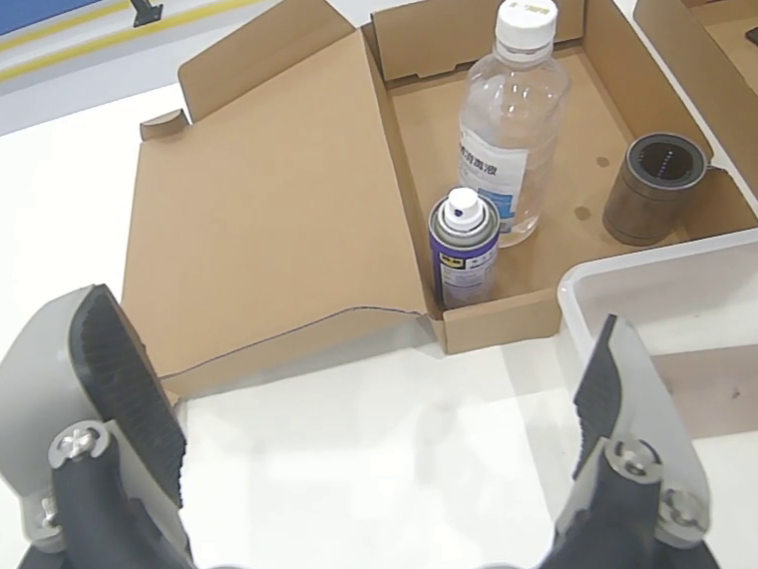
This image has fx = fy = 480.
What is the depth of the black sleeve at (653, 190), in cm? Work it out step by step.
Actual size ~ 4.7 cm
Edges: (617, 175), (684, 203)
Size in the image = sqrt((684 - 617)**2 + (203 - 175)**2) = 73 px
Depth = focal length * actual size / size in the image = 480 * 4.7 / 73 = 30.9 cm
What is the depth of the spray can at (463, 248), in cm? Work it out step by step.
Actual size ~ 4.1 cm
Edges: (431, 248), (498, 248)
Size in the image = 498 - 431 = 67 px
Depth = focal length * actual size / size in the image = 480 * 4.1 / 67 = 29.4 cm
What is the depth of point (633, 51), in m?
0.39
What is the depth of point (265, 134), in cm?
44.6
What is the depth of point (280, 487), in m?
0.34
